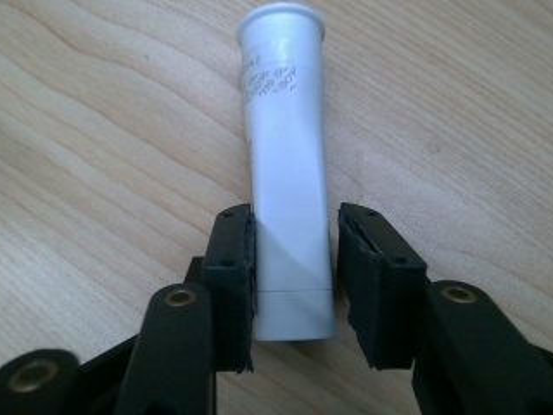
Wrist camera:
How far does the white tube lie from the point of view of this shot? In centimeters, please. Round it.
8 centimeters
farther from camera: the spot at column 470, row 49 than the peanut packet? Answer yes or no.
I don't see any peanut packet in this image.
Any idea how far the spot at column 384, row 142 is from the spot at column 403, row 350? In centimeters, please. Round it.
7 centimeters
